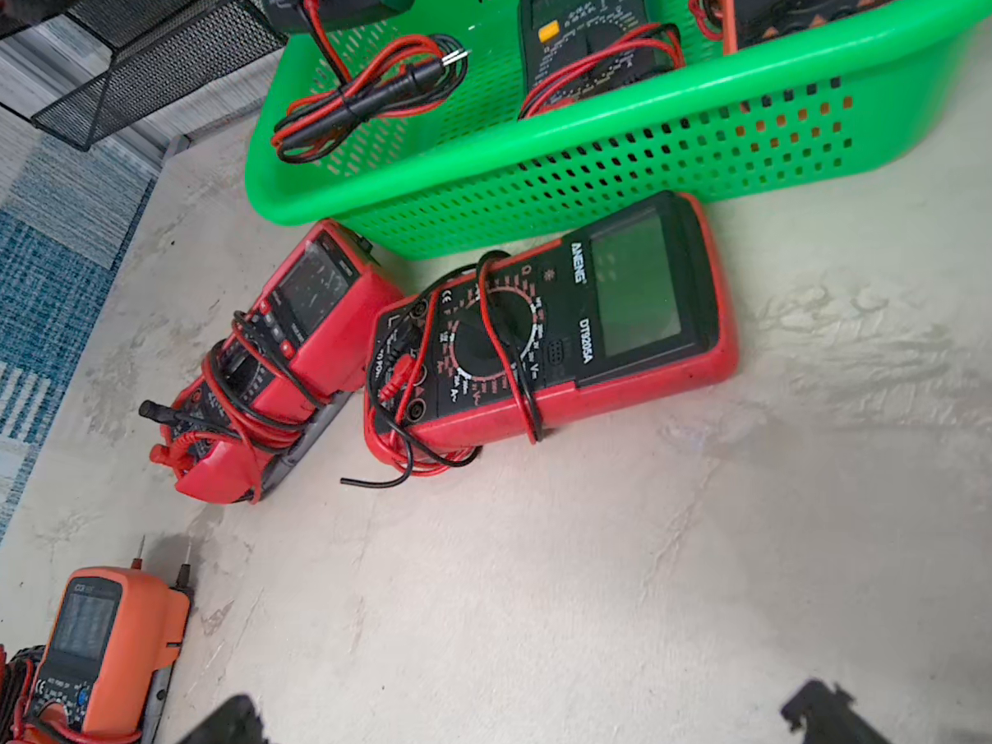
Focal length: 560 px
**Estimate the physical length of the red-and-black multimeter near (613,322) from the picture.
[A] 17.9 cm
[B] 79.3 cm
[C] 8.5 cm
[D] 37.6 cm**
[A]

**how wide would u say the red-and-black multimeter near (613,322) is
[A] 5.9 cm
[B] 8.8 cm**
[B]

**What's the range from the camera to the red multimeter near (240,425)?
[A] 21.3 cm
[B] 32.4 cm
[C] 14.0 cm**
[B]

